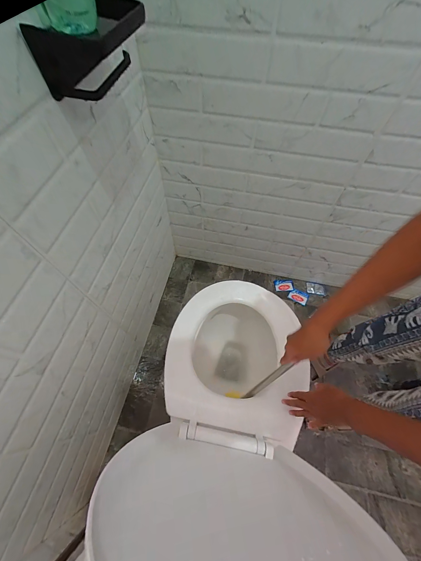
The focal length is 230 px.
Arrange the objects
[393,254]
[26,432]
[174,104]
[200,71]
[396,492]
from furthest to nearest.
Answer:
[396,492] > [174,104] > [200,71] > [26,432] > [393,254]

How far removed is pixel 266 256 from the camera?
105.8cm

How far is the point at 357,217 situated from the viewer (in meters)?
0.776

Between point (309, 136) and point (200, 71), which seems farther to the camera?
point (309, 136)

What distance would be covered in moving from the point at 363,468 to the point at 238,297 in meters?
0.761

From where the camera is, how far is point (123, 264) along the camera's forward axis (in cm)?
63.8

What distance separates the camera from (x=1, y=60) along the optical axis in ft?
0.830

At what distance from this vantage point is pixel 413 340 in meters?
0.530

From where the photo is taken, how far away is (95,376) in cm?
59.1

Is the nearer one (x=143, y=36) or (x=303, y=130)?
(x=143, y=36)

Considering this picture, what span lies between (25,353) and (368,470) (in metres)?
1.093

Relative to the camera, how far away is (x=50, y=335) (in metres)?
0.412

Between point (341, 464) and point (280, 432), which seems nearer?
point (280, 432)

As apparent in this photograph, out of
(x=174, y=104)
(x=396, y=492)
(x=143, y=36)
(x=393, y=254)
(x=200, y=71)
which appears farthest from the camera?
(x=396, y=492)

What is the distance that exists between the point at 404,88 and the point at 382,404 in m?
0.738

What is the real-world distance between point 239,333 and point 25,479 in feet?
1.971

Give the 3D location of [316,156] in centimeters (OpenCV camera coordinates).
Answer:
(29.0, -34.1, 62.9)

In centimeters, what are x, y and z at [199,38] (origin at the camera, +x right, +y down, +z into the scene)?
(-2.4, -49.2, 46.6)

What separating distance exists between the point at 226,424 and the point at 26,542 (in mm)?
479

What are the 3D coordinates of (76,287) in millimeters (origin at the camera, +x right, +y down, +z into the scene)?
(-277, 15, 460)

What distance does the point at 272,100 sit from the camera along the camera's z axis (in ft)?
1.805

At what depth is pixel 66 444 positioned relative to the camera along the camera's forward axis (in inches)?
20.69

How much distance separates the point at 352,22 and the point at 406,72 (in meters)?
0.148
